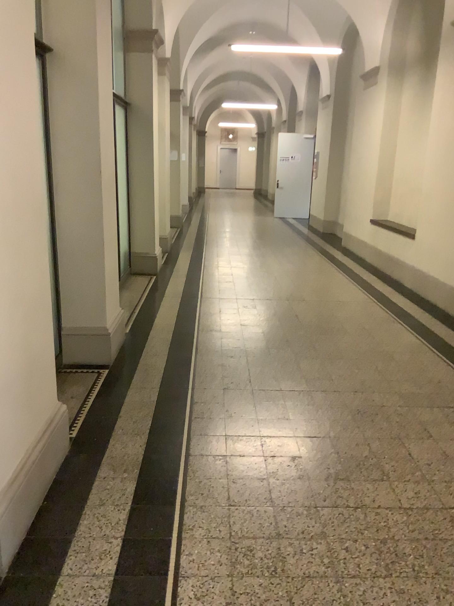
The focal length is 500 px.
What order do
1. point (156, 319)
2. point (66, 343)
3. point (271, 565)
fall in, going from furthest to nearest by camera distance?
point (156, 319) > point (66, 343) > point (271, 565)

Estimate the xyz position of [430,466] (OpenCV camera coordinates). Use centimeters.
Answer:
(107, 89, 263)

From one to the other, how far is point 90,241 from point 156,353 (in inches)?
40.1

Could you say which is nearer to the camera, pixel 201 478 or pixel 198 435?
pixel 201 478

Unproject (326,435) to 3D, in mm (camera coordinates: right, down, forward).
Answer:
(578, 802, 2891)

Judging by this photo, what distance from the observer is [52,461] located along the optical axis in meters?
2.37

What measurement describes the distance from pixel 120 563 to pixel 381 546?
1.05m

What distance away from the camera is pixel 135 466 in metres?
2.55

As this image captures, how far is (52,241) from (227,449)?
6.46 feet

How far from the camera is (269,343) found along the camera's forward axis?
427 cm

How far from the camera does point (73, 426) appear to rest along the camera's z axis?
286 centimetres

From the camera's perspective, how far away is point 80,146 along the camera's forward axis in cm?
345

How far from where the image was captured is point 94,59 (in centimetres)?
330

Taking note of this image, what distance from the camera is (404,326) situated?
472 centimetres

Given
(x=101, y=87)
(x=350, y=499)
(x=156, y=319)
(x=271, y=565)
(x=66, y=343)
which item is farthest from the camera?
(x=156, y=319)

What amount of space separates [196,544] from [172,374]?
1686 millimetres

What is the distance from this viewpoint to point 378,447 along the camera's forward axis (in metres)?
2.79

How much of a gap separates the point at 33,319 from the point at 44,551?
0.93 m

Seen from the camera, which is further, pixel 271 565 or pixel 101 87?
pixel 101 87

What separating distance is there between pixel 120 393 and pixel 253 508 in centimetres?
140

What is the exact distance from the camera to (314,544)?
6.74ft

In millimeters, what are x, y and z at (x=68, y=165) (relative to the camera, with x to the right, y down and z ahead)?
(-1096, -908, 3488)
